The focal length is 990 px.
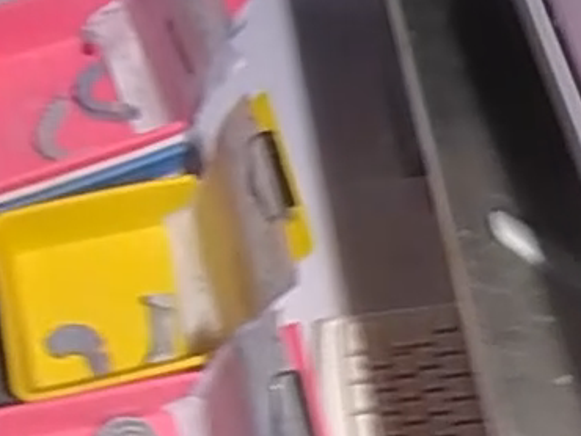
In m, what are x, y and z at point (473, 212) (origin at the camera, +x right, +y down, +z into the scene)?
(0.110, -0.003, 0.599)

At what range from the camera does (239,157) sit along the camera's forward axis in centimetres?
67.5

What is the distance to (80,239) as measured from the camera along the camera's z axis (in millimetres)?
808

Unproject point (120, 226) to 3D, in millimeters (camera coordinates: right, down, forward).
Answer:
(-140, 7, 806)

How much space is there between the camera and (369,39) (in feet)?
2.87

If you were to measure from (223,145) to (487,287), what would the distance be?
0.23m

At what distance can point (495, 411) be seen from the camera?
0.56 m

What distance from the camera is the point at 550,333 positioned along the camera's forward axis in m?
0.57

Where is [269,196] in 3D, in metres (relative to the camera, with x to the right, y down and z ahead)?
(-0.014, -0.014, 0.663)

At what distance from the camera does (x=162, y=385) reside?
28.30 inches

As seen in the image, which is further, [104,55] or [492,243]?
[104,55]

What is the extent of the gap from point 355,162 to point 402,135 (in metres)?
0.06

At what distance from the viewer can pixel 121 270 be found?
0.81m

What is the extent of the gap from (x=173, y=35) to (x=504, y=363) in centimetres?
35.1

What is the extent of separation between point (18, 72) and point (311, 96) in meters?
0.27

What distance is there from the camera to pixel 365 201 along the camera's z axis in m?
0.88

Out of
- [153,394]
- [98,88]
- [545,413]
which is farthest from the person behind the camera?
[98,88]

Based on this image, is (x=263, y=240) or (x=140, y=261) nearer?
(x=263, y=240)

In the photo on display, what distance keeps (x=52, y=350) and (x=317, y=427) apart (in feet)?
0.90

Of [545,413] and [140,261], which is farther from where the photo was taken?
[140,261]

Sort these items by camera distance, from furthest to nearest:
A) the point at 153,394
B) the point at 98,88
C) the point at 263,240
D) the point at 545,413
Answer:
the point at 98,88 > the point at 153,394 > the point at 263,240 > the point at 545,413

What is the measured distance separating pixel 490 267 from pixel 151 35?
35.1cm

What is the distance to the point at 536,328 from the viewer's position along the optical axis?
0.57 metres
